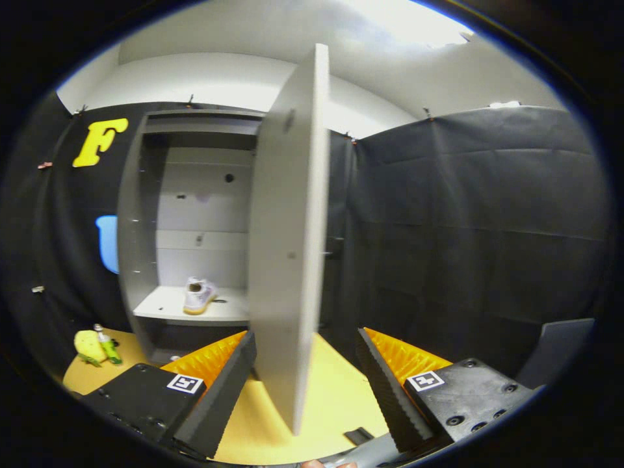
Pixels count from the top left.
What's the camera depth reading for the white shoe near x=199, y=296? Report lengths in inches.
20.7 inches

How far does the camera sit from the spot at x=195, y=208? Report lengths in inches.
27.1 inches

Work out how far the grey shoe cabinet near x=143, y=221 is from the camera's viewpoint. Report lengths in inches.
19.9 inches

